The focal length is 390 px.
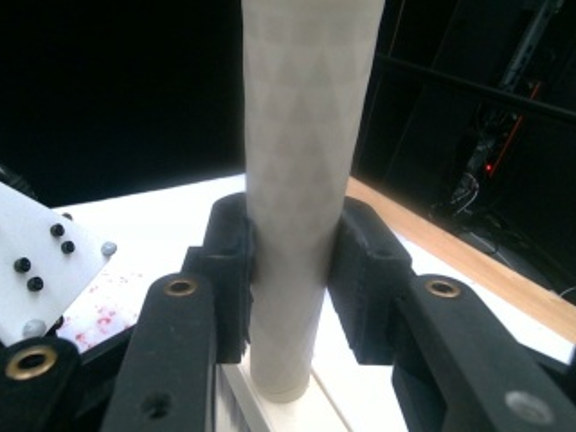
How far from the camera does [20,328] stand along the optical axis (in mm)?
105

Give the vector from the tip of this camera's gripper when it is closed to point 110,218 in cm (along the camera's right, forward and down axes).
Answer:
(-17.2, 25.3, -0.4)

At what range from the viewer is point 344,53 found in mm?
68

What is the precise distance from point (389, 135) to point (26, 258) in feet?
4.486

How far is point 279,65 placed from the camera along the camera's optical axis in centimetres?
6.8

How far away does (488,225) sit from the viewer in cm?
186.1

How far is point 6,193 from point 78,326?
0.565ft

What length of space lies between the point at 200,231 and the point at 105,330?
0.466ft

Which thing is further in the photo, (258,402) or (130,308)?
(130,308)

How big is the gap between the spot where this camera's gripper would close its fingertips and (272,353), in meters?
0.034

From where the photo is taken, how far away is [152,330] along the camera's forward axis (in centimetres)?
5.9

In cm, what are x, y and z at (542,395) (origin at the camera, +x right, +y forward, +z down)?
(3.2, 5.1, 2.2)

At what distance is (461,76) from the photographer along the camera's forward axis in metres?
1.309

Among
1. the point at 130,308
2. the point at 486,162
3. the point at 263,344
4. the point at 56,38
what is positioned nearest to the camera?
the point at 263,344

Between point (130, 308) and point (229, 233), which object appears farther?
point (130, 308)

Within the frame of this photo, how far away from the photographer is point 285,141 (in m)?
0.075

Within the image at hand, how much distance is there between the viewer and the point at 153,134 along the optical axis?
2.962 ft

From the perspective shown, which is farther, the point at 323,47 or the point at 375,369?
the point at 375,369

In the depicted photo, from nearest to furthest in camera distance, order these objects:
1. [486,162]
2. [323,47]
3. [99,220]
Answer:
1. [323,47]
2. [99,220]
3. [486,162]

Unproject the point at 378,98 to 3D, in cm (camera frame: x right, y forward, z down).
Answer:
(29.9, 133.3, -39.4)

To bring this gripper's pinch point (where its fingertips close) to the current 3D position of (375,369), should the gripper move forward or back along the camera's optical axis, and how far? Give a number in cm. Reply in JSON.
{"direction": "forward", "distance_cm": 16.5}

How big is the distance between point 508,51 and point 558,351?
1.655 m

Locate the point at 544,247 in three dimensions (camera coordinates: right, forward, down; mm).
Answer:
(1010, 1627, 125)

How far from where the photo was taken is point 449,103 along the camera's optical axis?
52.36 inches

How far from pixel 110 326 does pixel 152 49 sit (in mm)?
714

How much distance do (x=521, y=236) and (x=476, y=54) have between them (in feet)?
2.712

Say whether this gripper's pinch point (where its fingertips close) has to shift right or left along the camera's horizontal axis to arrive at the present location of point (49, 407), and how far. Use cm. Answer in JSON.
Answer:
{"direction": "left", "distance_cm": 3.0}
